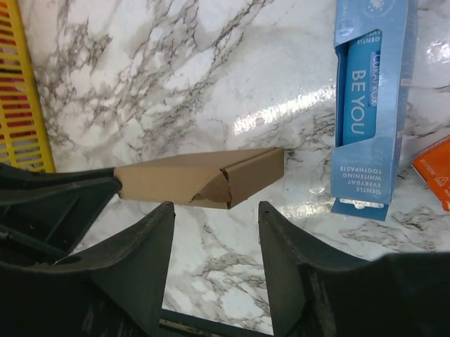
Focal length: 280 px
How far off are the gripper fingertips from the orange printed packet at pixel [432, 164]? Answer: From the fingertips, the distance to the orange printed packet at pixel [432, 164] comes to 12.9 cm.
What advance is still needed to bring the fingertips level with the box at pixel [208, 179]? Answer: To be level with the box at pixel [208, 179], the gripper must still advance 2.8 cm.
For the box at pixel [208, 179], what's the left/right correction for the gripper? Answer: The horizontal offset in the image from the tool tip to the box at pixel [208, 179] is 0.5 cm to the left.
